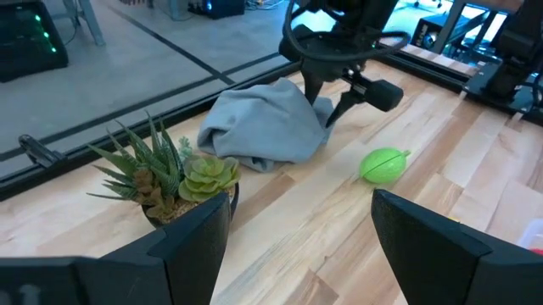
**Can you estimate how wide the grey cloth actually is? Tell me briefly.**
196 millimetres, roughly.

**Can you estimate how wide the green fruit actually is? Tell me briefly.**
61 millimetres, roughly.

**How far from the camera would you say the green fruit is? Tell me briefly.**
Around 380 millimetres.

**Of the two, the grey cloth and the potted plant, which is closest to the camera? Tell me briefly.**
the potted plant

